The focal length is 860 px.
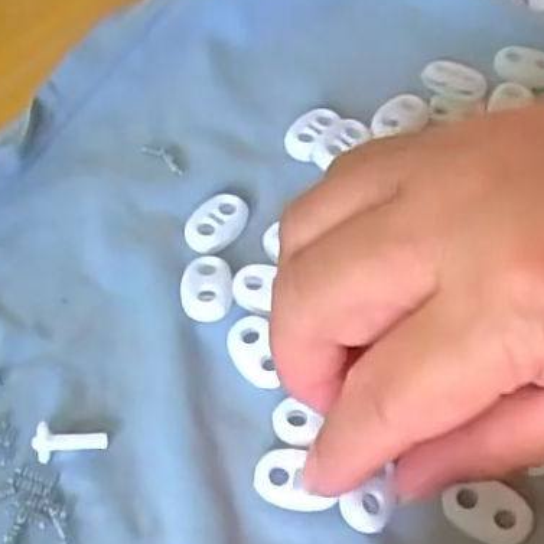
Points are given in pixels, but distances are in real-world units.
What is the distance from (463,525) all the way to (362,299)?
0.07 m

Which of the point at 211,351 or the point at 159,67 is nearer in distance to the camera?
the point at 211,351

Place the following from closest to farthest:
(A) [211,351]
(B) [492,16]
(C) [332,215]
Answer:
(C) [332,215], (A) [211,351], (B) [492,16]

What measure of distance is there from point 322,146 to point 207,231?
0.05m

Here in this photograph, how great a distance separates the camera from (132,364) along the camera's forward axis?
0.24 metres

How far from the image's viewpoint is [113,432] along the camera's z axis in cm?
22.9

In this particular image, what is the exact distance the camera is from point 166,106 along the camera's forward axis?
296 millimetres

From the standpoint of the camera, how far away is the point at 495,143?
0.18 metres

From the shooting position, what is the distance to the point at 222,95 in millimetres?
301

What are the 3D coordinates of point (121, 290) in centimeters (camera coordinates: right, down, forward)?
(-4.5, 0.6, 25.6)

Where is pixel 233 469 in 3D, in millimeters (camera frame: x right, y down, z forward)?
(-10, 52, 224)

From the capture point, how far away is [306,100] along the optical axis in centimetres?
30.4

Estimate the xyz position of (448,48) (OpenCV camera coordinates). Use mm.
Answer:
(63, -80, 317)

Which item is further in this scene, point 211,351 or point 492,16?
point 492,16

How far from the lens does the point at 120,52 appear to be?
0.30m

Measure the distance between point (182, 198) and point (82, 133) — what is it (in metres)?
0.04

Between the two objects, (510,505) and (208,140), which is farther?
(208,140)

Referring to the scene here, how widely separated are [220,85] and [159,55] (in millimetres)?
24

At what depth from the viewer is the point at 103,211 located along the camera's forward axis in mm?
272

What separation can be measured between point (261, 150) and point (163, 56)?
5.0 cm

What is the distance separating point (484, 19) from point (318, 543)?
204 mm

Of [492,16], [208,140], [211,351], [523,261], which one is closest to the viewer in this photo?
[523,261]

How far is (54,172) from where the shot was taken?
28.0 centimetres
